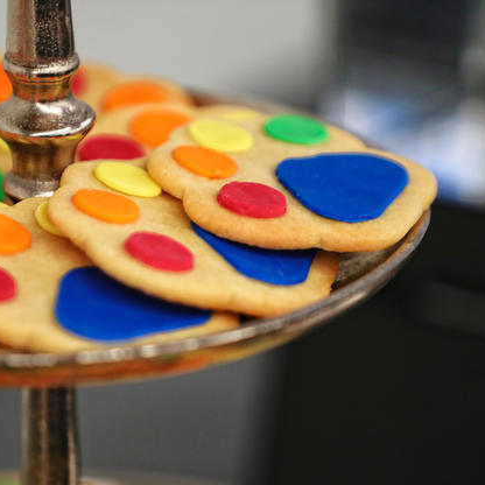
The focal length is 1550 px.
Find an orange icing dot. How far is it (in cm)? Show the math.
Location: (134, 95)
Edge pixels: (102, 99), (168, 91)
Size in the image = √((168 − 102)² + (99 − 91)²) = 66 px
Real size ≈ 2.0 cm
Distance = focal length × real size ÷ size in the image = 1550 × 2.0 ÷ 66 = 47.0 cm
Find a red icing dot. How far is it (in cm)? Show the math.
Location: (252, 199)
Edge pixels: (218, 194), (287, 205)
Size in the image = √((287 − 218)² + (205 − 194)²) = 70 px
Real size ≈ 1.7 cm
Distance = focal length × real size ÷ size in the image = 1550 × 1.7 ÷ 70 = 37.6 cm
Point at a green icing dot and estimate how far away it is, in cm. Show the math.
Location: (296, 129)
Edge pixels: (265, 125), (328, 134)
Size in the image = √((328 − 265)² + (134 − 125)²) = 64 px
Real size ≈ 1.7 cm
Distance = focal length × real size ÷ size in the image = 1550 × 1.7 ÷ 64 = 41.2 cm
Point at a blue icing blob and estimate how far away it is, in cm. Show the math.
Location: (117, 308)
Edge pixels: (57, 299), (205, 322)
Size in the image = √((205 − 57)² + (322 − 299)²) = 150 px
Real size ≈ 3.3 cm
Distance = focal length × real size ÷ size in the image = 1550 × 3.3 ÷ 150 = 34.1 cm
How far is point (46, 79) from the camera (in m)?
0.374
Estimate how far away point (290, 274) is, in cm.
36.3
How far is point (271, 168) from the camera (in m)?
0.399
